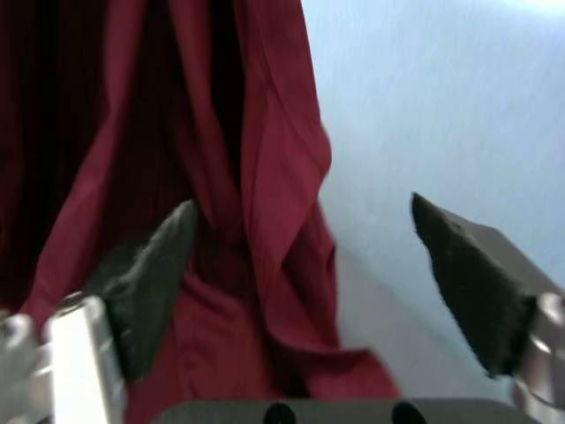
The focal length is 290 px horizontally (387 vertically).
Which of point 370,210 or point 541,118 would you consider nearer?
point 541,118

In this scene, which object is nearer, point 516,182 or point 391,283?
point 516,182

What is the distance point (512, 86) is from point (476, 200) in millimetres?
112

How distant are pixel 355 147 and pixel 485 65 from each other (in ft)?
0.62

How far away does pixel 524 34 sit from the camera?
0.33 metres

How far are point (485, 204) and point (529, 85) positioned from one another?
4.53 inches

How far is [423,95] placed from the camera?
1.321 ft

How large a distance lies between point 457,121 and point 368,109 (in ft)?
0.41

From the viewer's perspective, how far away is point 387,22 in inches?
16.11

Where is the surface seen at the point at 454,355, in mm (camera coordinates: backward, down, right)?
(-444, 165, 272)

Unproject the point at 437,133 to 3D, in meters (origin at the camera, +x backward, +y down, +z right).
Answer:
(-0.401, -0.084, 0.221)

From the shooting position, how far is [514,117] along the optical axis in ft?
1.14

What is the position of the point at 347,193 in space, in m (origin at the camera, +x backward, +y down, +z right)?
(-0.509, -0.027, 0.120)

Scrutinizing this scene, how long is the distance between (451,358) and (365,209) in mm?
214

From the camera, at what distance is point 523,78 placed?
1.105 ft

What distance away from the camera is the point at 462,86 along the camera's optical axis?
0.37 m

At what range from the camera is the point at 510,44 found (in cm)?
33.8

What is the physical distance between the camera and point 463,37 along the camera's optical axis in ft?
1.19

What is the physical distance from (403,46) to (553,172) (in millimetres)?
215

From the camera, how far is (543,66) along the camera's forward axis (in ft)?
1.07
